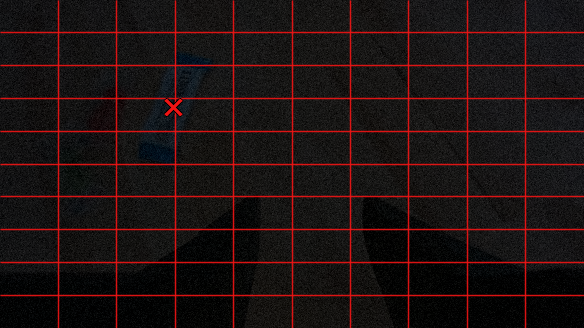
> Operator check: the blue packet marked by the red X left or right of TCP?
left
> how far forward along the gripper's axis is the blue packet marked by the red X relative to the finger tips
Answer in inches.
5.4 in
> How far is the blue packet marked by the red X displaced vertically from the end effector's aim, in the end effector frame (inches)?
up by 0.5 in
